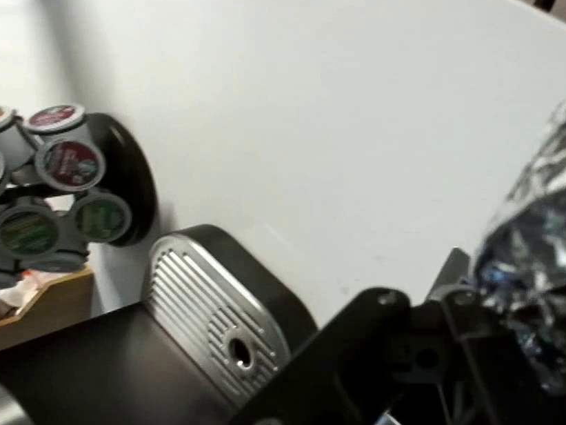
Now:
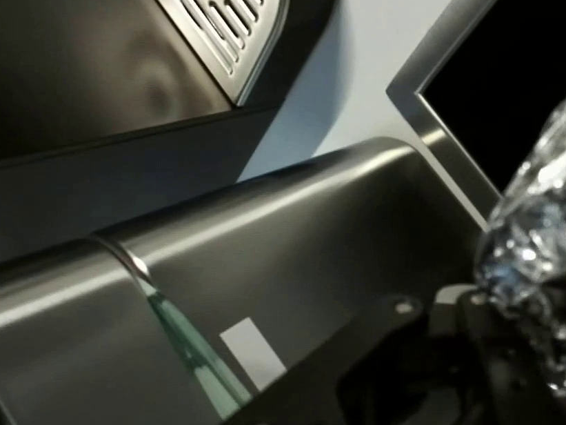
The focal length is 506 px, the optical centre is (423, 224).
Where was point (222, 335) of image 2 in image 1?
out of view
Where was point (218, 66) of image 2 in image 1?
hidden
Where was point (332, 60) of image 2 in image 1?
hidden
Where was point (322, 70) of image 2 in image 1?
hidden
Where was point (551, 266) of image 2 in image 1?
moved
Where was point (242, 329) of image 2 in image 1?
out of view
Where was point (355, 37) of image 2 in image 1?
hidden
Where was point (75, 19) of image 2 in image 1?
[158, 413]
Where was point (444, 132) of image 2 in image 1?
out of view
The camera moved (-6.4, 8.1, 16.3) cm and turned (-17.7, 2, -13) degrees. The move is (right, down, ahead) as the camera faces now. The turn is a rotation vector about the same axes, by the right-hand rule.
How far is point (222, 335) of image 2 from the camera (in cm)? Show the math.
Match in image 1: out of view, so can't triangulate
Depth by eye ≈ 17.4 cm
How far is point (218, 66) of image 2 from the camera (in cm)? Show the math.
Match in image 1: hidden, so can't triangulate
Depth by eye ≈ 30.3 cm
